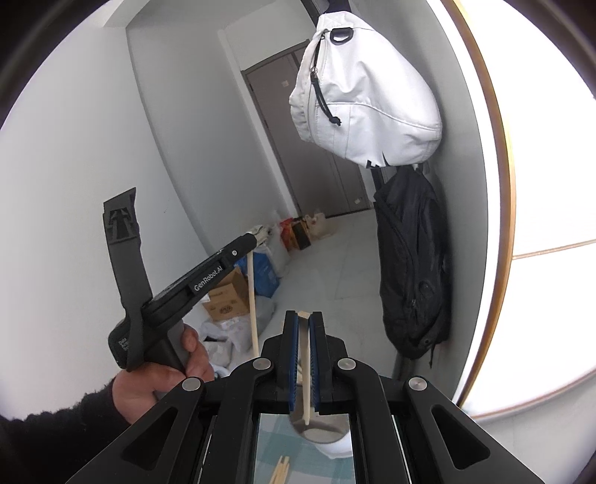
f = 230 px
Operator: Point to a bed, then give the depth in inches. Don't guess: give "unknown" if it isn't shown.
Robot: unknown
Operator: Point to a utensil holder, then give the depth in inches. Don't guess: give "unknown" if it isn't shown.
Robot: 324,432, 9.9 in
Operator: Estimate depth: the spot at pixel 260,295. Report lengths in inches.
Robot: 58.1 in
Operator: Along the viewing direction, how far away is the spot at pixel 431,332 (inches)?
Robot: 16.9 in
